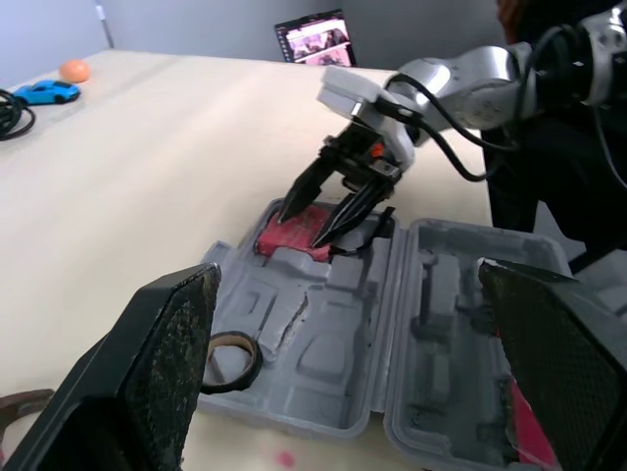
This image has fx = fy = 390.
What is the depth value of the point at <518, 448>?
A) 0.190 meters
B) 0.090 meters
C) 0.404 meters
A)
What's the distance from my viewpoint to the point at <250, 347>?
A) 0.242 meters
B) 0.147 meters
A)
The point at <485, 373> and the point at <310, 178>: which is further from the camera?
A) the point at <310, 178>
B) the point at <485, 373>
A)
How far away from the viewer does the point at <89, 88> sit?
A) 0.213 meters
B) 0.454 meters
C) 0.662 meters
D) 0.311 meters
C)
Looking at this photo, what's the depth of the point at <581, 357>?
A) 0.064 meters
B) 0.016 meters
C) 0.032 meters
A)
Quick sanity check: the point at <254, 217> more than 0.68 meters out from the camera?
A) No
B) Yes
A)
